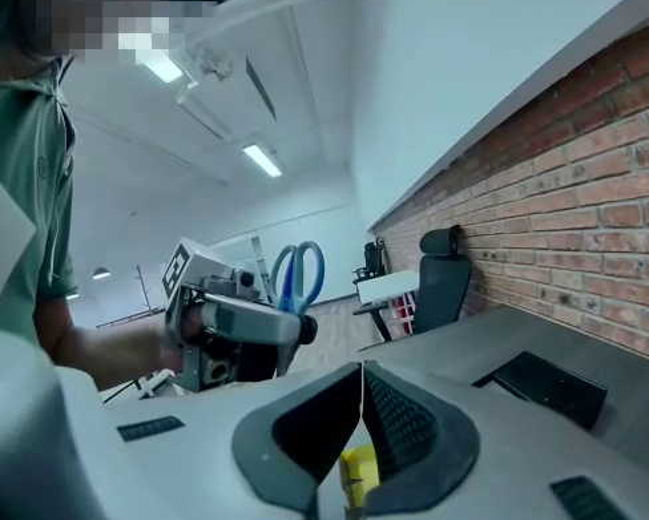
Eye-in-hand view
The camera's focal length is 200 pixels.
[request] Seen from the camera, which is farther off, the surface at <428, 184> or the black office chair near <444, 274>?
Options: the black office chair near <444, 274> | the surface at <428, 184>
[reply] the surface at <428, 184>
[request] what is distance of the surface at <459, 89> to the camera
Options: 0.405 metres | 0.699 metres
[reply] 0.405 metres
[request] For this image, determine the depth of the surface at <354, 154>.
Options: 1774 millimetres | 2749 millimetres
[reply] 2749 millimetres
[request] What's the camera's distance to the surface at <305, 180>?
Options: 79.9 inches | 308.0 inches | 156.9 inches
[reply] 156.9 inches
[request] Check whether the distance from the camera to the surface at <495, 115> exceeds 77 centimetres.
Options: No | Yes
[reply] No
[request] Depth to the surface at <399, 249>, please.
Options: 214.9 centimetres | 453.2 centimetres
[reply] 214.9 centimetres
